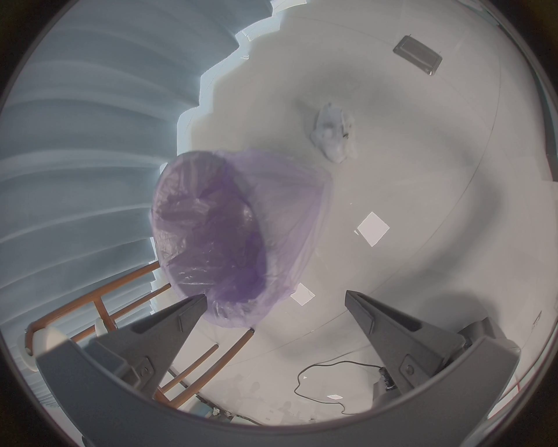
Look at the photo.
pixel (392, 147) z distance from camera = 0.25 metres
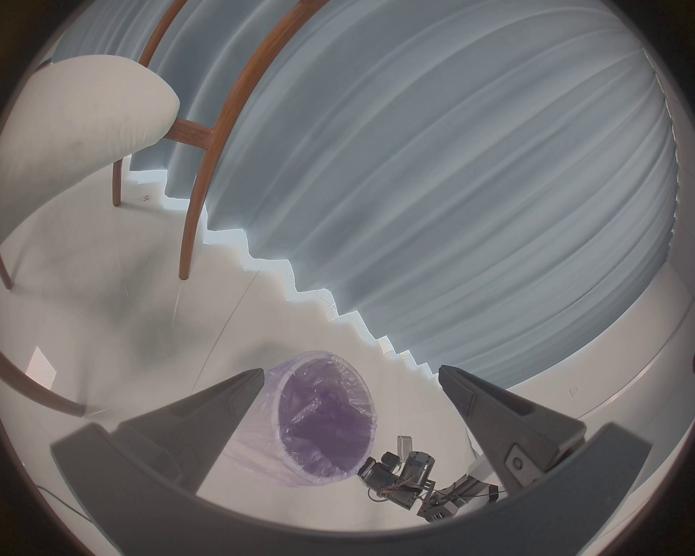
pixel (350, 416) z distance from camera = 0.34 metres
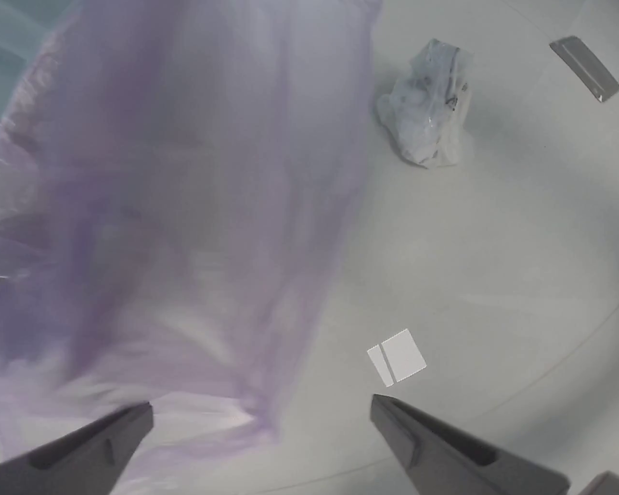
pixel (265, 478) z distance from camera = 0.24 metres
